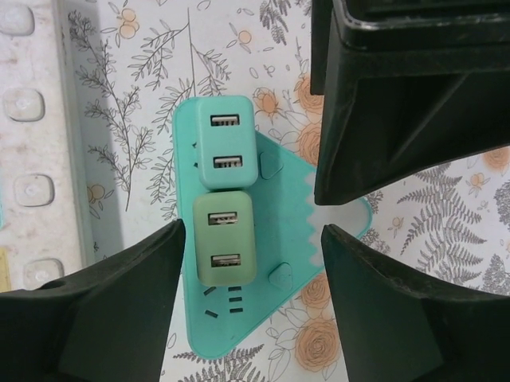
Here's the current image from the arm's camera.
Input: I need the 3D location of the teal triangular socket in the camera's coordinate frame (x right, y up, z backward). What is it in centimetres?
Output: (1.6, -0.6, -18.3)
